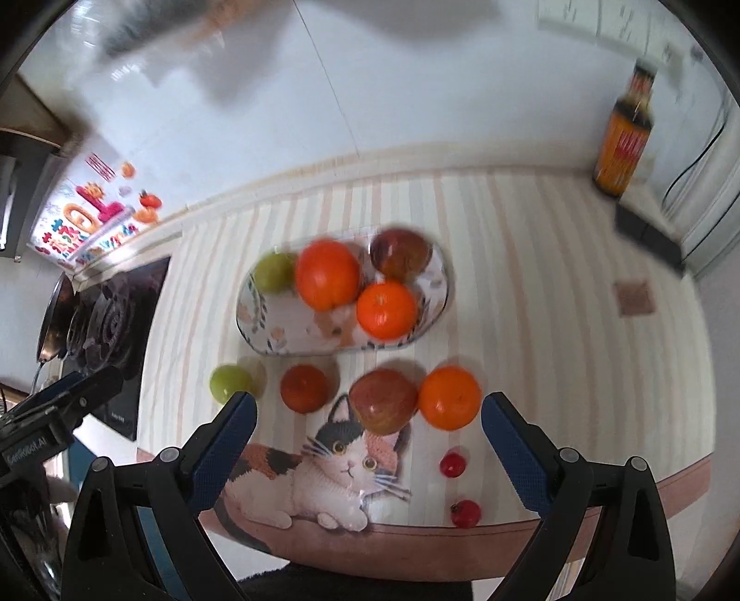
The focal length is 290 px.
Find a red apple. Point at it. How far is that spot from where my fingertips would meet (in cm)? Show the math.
Where the fingertips would meet: pixel (370, 393), depth ≈ 12.9 cm
Red apple: pixel (400, 253), depth ≈ 29.2 cm
Forward = object depth − fingertip depth = 29.2 − 12.9 = 16.3 cm
Right of the fingertips ≈ 3.2 cm
Down from the fingertips ≈ -9.9 cm
Straight-line distance = √(forward² + right² + down²) = √(16.3² + 3.2² + (-9.9)²) = 19.3 cm
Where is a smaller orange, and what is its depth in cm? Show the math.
Pixel: (386, 311)
Opposite edges: (368, 335), (407, 285)
Size in the image = √((407 − 368)² + (335 − 285)²) = 63 px
Physical size ≈ 6.4 cm
Distance = focal length × physical size / size in the image = 290 × 6.4 / 63 = 29.5 cm
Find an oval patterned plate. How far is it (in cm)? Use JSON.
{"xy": [259, 319], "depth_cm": 37.1}
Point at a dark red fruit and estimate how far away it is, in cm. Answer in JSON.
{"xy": [304, 389], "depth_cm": 28.1}
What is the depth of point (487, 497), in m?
0.237
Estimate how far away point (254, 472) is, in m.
0.307
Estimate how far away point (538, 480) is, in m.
0.059
